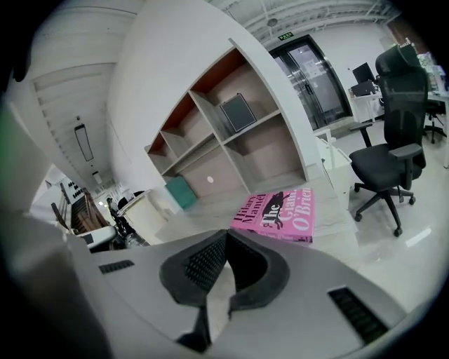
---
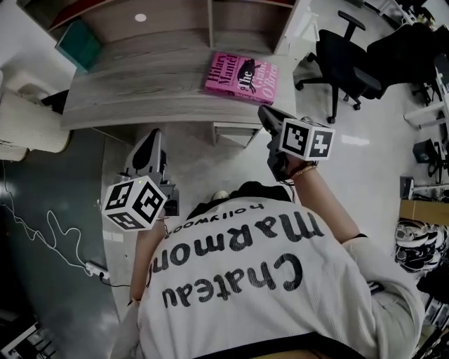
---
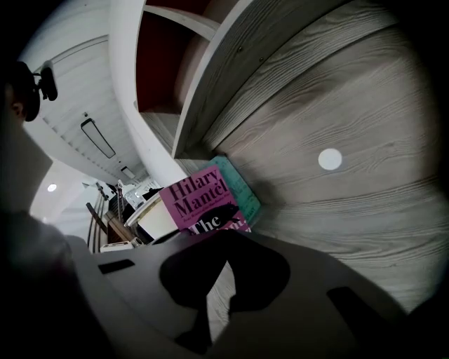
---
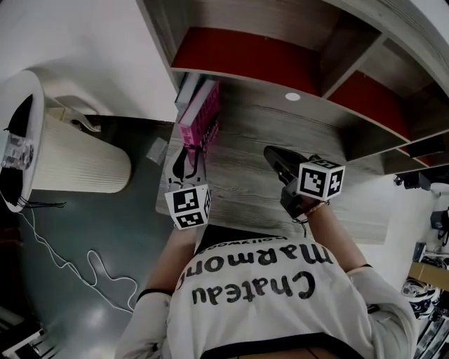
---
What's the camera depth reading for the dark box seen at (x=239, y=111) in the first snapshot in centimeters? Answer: 33.0 centimetres
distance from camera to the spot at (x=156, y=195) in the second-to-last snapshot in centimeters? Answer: 58.4 centimetres
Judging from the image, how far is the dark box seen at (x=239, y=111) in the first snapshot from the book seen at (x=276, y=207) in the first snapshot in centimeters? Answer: 33.5 centimetres
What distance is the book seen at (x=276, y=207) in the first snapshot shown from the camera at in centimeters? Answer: 28.7 centimetres
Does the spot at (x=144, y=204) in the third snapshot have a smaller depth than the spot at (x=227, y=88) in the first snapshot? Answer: Nope
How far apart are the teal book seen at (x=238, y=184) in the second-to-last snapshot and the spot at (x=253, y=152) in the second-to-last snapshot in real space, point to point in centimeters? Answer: 12.7 centimetres
